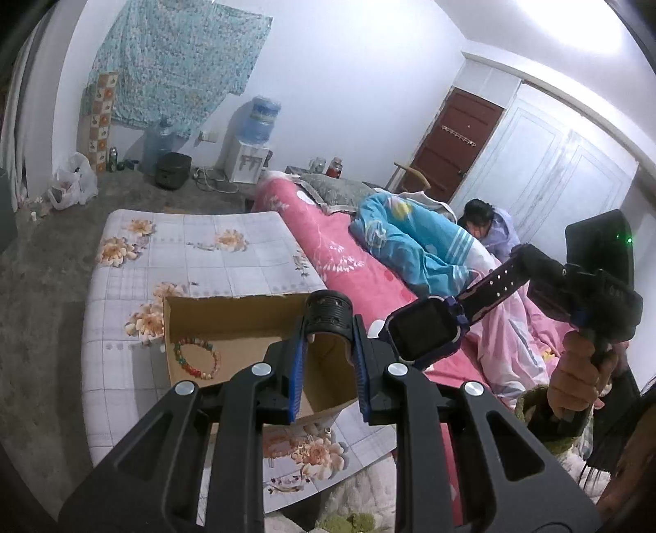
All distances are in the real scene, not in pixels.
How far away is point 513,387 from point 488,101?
319.2 centimetres

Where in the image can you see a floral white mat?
(123, 369)

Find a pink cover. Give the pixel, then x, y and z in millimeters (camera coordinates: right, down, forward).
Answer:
[348,263], at (55, 4, 777)

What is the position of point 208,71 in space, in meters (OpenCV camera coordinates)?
(-0.927, -1.449, 1.344)

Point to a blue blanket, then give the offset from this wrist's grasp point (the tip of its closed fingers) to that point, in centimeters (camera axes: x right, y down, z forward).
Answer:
(409, 246), offset (27.9, -8.7, 72.4)

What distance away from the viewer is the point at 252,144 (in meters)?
1.83

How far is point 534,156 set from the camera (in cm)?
187.7

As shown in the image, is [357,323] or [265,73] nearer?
[357,323]

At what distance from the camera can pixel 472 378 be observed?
60.3 centimetres

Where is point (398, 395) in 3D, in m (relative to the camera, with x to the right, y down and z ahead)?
(0.022, 0.043, 0.071)

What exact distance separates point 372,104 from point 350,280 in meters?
2.32

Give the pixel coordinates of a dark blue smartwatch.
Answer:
[426,334]

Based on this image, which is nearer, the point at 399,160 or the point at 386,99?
the point at 386,99

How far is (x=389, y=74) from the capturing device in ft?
6.77

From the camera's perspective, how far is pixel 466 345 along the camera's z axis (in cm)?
70.4

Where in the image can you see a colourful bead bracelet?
[196,360]

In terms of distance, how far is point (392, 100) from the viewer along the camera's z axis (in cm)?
231.3

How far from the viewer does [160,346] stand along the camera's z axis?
1.197 feet

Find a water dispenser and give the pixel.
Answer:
(254, 140)

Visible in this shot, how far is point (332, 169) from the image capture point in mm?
1353

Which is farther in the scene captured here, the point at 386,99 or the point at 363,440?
the point at 386,99

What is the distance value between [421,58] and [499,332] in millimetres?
2952

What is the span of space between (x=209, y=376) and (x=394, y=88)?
2.93 meters
